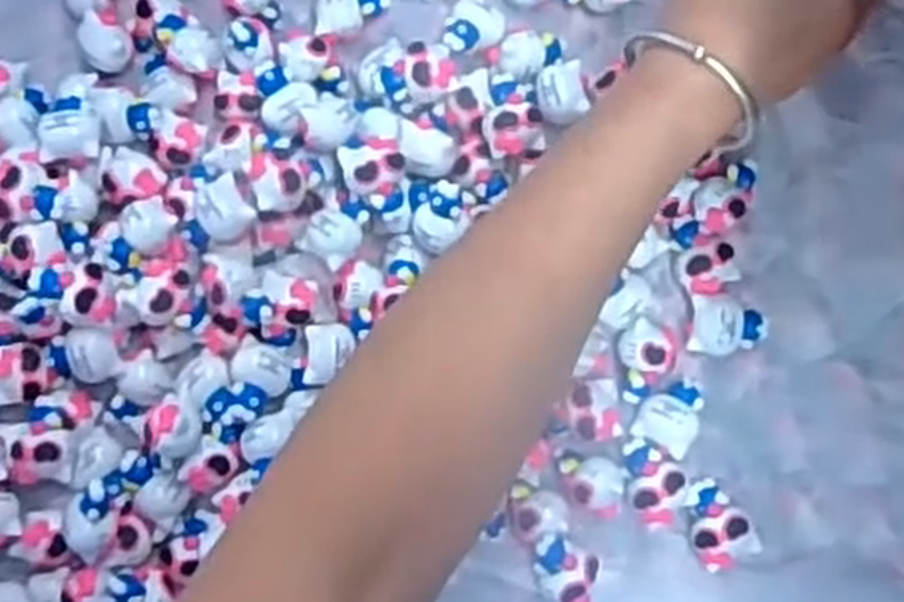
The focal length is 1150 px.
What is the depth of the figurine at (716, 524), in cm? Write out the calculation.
Endpoints: (692, 483), (734, 563)
Real size ≈ 3.7 cm
Size in pixels = √((734 - 692)² + (563 - 483)²) = 90 px
Distance from the camera = focal length × real size / size in pixels = 1150 × 3.7 / 90 = 47.3 cm
